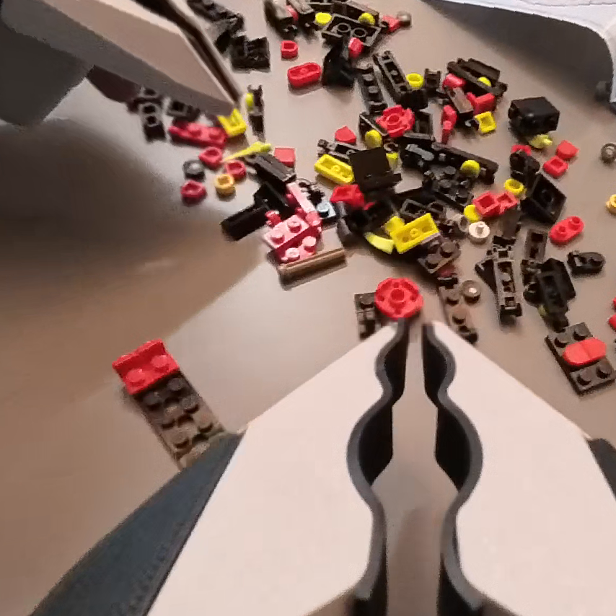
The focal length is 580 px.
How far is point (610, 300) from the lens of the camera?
20.4 centimetres

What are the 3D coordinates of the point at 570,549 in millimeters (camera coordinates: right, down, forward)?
(34, 31, 67)

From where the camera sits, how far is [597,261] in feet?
0.687

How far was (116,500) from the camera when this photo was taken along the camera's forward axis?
17.5 centimetres

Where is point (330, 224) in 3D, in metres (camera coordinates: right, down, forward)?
(0.011, -0.030, 0.231)

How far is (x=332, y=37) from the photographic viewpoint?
28.6 cm

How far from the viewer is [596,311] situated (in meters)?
0.202

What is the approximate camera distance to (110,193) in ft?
0.796

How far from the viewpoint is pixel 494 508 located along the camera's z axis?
0.075 meters

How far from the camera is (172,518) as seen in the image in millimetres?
82

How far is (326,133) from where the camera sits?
0.848 feet
